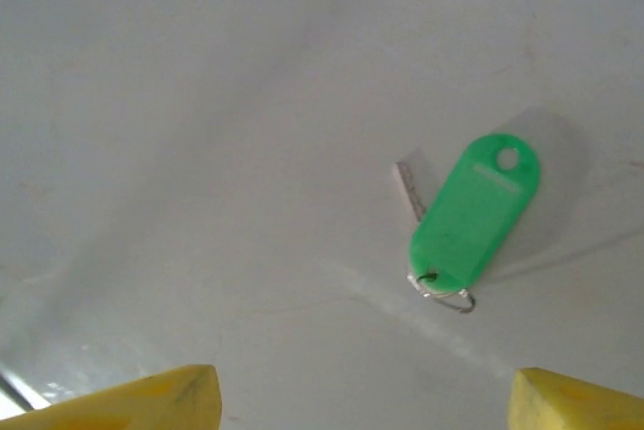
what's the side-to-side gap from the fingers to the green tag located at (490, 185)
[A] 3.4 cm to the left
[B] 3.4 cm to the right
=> B
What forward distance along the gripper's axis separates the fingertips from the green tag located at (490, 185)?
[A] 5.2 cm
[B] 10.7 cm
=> A
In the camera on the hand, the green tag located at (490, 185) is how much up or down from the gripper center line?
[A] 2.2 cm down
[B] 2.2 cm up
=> B
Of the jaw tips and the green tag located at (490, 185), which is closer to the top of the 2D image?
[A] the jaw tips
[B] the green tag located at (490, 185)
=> B
